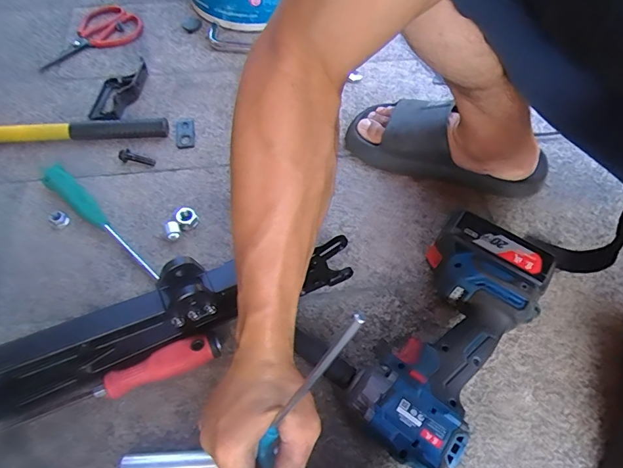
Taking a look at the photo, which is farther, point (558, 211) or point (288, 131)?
point (558, 211)

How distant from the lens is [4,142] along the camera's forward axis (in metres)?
0.585

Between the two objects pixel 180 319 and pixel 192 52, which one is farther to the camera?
pixel 192 52

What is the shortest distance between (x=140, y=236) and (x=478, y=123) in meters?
0.418

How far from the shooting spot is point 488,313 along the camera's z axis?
1.426 feet

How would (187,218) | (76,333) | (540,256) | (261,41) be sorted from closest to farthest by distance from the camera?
(261,41) < (76,333) < (540,256) < (187,218)

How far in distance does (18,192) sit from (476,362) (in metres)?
0.569

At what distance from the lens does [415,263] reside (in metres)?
0.523

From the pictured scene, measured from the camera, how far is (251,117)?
0.953 feet

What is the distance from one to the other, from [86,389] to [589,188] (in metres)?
0.651

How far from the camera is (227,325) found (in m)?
0.453

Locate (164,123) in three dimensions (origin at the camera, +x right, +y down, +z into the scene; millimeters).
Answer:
(-210, -157, 599)

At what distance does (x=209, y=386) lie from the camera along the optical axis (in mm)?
430

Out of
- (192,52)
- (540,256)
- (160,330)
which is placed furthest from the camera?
(192,52)

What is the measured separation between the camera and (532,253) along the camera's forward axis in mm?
442

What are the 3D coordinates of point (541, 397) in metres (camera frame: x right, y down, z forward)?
(0.231, 0.164, 0.444)

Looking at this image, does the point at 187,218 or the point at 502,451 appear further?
the point at 187,218

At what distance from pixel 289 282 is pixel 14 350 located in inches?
9.19

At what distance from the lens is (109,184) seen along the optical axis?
1.796 feet

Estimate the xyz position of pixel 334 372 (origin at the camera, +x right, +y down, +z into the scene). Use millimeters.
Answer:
(21, 132, 411)

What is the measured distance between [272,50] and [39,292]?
38.4 cm

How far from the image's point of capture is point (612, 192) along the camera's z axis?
0.587 metres

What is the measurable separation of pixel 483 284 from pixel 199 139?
0.408 metres
